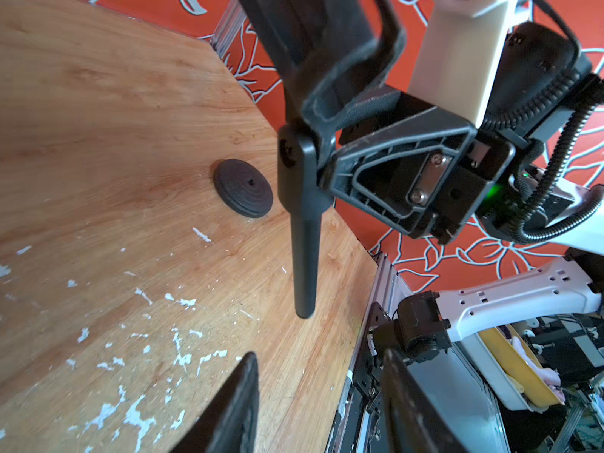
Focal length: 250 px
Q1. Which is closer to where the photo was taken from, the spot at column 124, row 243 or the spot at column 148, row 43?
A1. The spot at column 124, row 243.

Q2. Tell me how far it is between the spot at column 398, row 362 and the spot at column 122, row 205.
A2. About 33 centimeters.

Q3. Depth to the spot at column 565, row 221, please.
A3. Its depth is about 21 centimeters.

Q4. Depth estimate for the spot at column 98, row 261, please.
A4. That's 26 centimeters.

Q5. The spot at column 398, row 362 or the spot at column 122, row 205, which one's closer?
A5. Should be the spot at column 398, row 362.

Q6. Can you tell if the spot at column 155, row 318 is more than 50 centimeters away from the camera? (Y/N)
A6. N

